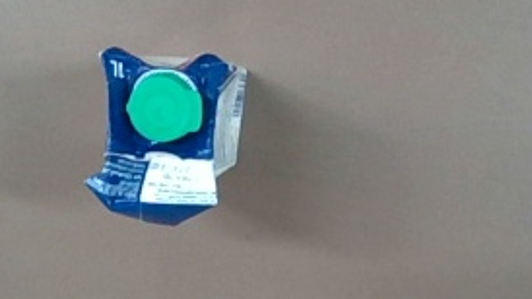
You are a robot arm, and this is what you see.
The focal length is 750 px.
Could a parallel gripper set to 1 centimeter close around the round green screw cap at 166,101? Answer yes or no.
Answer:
No.
